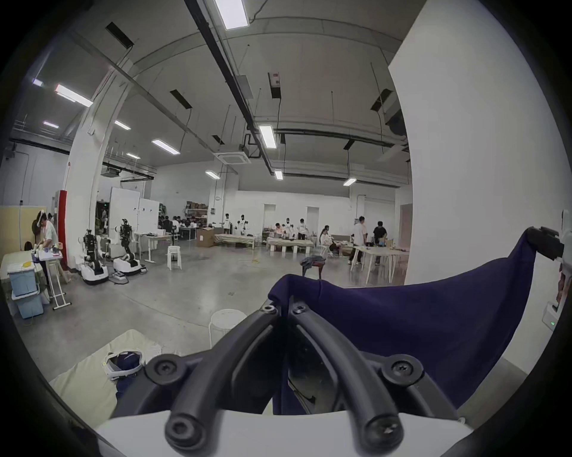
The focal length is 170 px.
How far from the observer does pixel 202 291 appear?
106.91 inches

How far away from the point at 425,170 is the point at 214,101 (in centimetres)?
634.6

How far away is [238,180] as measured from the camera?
8199 mm

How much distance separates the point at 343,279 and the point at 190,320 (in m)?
3.463

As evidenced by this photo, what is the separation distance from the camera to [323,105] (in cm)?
462.8

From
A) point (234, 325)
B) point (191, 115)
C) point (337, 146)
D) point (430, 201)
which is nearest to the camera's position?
point (430, 201)

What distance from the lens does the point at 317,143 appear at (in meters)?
7.494

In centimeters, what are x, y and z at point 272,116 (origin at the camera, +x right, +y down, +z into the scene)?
(-51.7, -409.5, 526.9)

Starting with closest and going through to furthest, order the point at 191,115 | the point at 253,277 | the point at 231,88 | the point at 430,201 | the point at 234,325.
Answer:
the point at 430,201, the point at 234,325, the point at 231,88, the point at 253,277, the point at 191,115

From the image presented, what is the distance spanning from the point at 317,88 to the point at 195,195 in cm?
740.3

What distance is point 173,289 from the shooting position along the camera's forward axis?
252.9 centimetres

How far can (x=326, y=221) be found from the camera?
7744mm

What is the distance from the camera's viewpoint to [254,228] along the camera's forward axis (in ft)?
25.742

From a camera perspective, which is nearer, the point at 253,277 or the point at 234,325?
the point at 234,325

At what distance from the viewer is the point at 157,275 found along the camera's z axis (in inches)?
115.08

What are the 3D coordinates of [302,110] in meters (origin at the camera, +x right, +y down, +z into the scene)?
(0.580, -4.201, 5.034)

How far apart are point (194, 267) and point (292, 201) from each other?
5.377 metres

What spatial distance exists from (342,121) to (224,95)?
4293 mm

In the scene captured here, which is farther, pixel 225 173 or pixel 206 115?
pixel 225 173

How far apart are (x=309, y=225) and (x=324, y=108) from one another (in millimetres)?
4995

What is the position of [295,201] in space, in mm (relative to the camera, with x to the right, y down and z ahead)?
(412, -1311, 7970)

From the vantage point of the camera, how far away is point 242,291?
2995 mm

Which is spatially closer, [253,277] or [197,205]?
[253,277]
